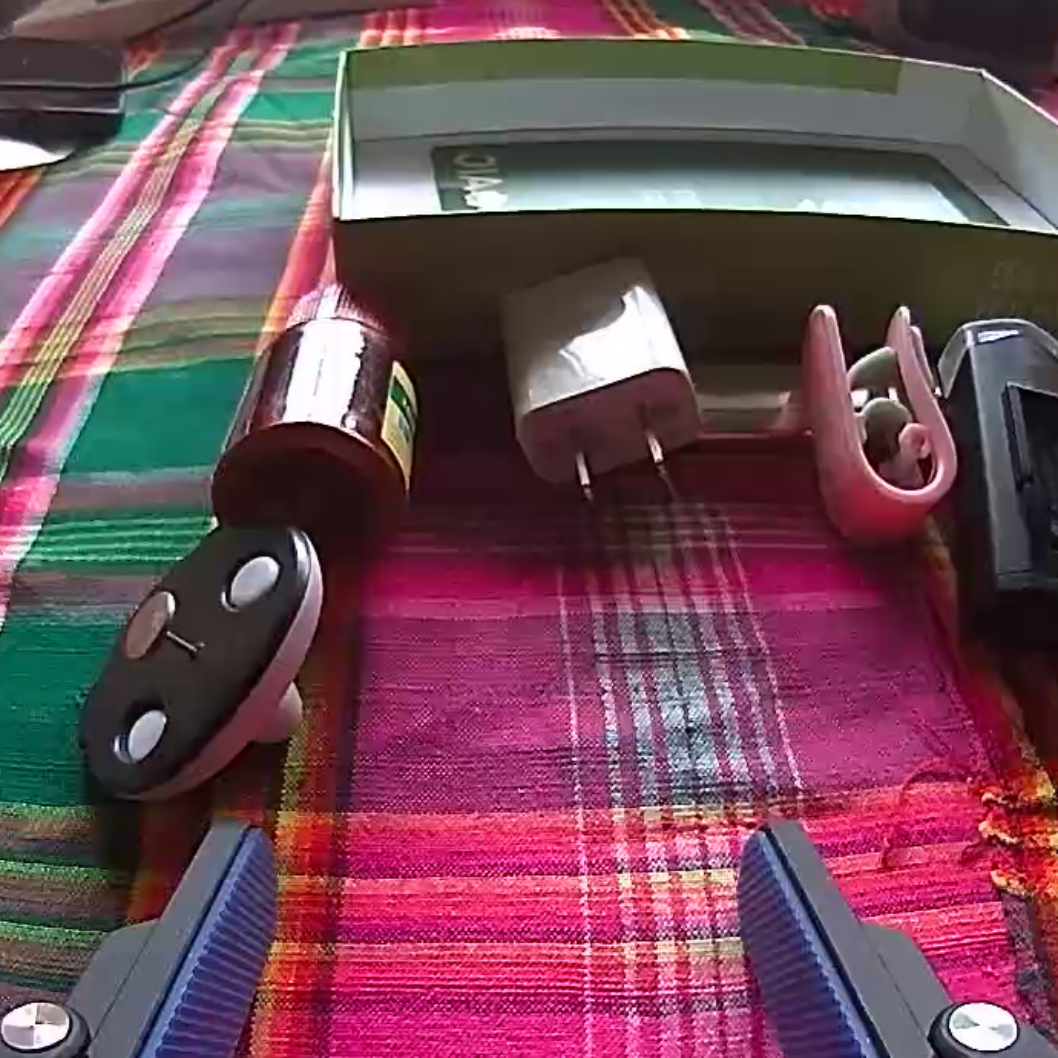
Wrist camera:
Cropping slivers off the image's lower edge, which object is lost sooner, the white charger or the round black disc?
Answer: the round black disc
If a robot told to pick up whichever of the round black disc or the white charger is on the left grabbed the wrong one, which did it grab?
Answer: the white charger
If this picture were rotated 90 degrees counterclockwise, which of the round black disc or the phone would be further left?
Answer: the phone
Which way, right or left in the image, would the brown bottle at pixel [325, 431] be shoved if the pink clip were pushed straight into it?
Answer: left
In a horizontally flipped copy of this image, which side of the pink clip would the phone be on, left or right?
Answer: right
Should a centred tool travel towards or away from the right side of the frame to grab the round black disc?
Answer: away from
